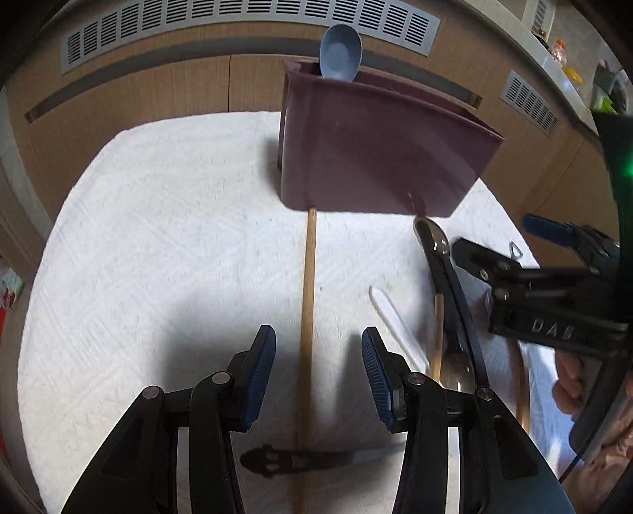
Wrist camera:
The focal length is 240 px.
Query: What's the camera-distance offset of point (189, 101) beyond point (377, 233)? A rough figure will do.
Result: 0.07 meters
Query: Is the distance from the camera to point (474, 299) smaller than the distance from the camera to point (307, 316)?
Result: no
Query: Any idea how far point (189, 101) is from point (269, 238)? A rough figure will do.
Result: 0.29 meters
